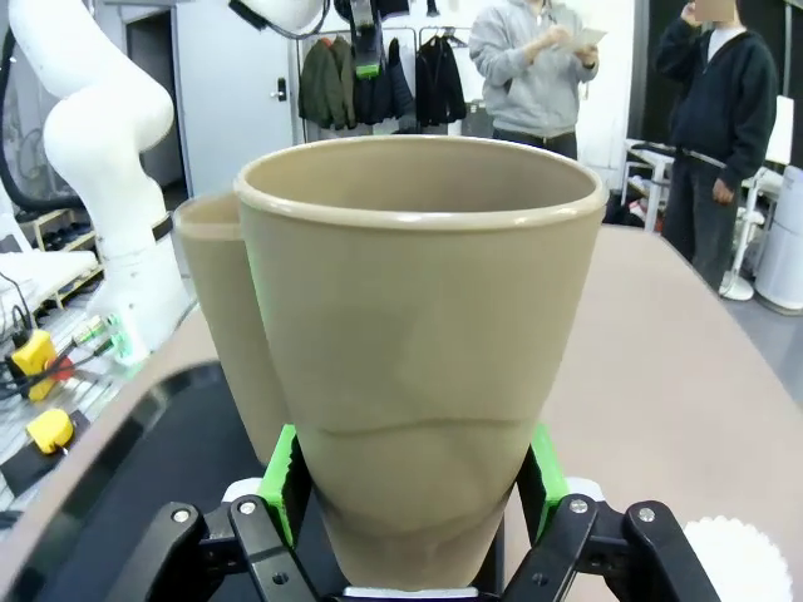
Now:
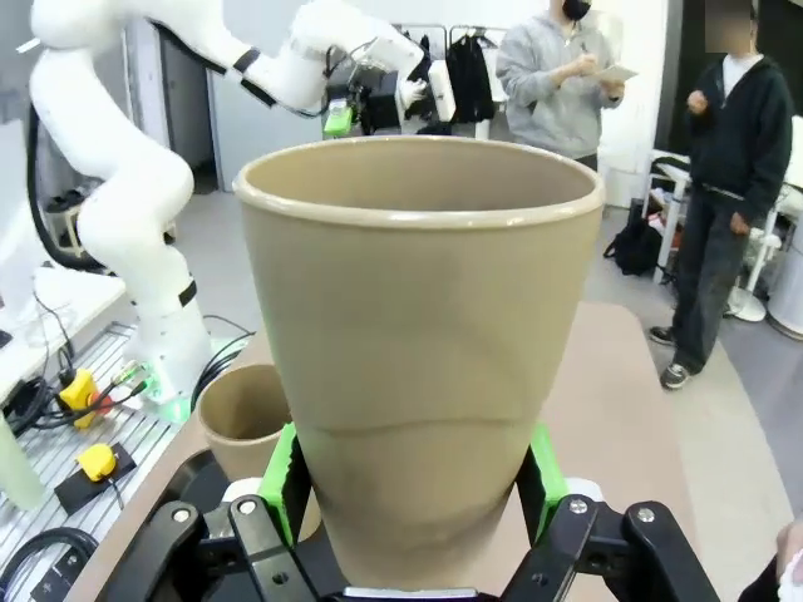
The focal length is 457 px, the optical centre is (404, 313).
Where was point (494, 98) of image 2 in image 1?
[466, 99]
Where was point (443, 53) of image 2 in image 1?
[413, 55]
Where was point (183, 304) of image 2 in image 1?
[157, 239]
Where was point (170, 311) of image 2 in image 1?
[142, 247]
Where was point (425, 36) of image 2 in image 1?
[395, 39]
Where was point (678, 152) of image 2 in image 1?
[653, 140]
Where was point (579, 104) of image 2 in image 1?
[554, 79]
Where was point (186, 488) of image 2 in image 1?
[153, 419]
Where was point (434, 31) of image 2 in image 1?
[404, 33]
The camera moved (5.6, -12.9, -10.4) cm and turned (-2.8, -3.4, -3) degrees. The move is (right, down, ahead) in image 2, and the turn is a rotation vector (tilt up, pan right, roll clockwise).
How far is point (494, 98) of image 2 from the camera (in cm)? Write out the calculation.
In image 1: (466, 99)
Lens distortion: too large to triangulate
Depth ≈ 349.4 cm
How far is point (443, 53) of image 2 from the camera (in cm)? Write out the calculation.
In image 1: (413, 55)
Lens distortion: too large to triangulate
Depth ≈ 329.9 cm
